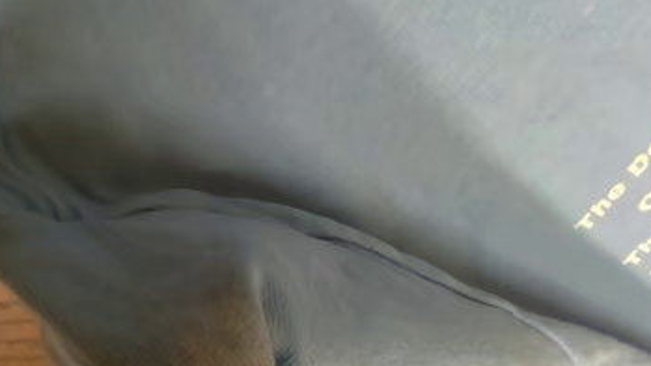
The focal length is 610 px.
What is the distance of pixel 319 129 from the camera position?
0.163m

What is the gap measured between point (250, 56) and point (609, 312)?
0.638 ft

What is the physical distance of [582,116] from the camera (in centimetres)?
19.6

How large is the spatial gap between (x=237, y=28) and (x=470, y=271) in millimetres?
122

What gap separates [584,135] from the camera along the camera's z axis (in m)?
0.201

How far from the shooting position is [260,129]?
0.156 metres

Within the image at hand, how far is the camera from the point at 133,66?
0.136 m

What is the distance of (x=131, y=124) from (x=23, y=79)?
2.6 centimetres

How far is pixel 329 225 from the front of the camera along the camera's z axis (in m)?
0.179

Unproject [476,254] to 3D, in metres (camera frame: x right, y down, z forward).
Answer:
(0.051, 0.025, 0.212)

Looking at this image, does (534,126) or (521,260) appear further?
(521,260)

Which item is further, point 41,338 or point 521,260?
point 521,260

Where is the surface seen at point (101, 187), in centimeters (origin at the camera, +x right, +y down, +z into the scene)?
(-5.6, 0.1, 14.7)

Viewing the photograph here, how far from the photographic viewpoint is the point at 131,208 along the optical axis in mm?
150

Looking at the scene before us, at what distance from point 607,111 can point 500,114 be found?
0.129ft

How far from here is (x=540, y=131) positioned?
19.3 cm

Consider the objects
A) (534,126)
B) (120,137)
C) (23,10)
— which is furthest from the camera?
(534,126)

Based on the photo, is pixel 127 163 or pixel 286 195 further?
pixel 286 195

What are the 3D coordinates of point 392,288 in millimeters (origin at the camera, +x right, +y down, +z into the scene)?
(21, 34, 197)

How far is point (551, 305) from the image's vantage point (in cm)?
24.2

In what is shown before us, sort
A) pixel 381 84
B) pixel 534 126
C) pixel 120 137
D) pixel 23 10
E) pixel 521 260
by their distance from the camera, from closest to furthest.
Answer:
pixel 23 10 → pixel 120 137 → pixel 381 84 → pixel 534 126 → pixel 521 260

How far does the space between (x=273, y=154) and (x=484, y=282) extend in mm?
101

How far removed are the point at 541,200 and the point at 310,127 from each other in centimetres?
9.2
